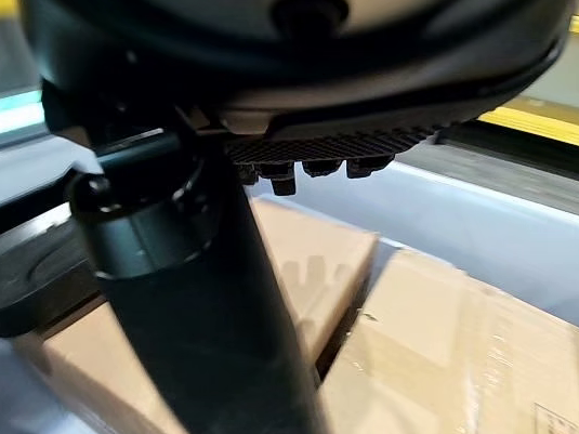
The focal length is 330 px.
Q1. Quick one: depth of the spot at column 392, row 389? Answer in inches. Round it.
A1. Maybe 8 in.

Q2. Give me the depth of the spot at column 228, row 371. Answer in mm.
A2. Around 61 mm.

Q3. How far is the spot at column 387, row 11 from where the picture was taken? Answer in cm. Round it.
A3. Looks like 4 cm.

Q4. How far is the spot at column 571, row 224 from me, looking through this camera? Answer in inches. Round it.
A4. The camera is 9 in from the spot at column 571, row 224.

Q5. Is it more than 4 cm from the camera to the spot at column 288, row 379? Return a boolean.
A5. True

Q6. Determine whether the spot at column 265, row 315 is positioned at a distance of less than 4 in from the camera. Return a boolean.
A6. True

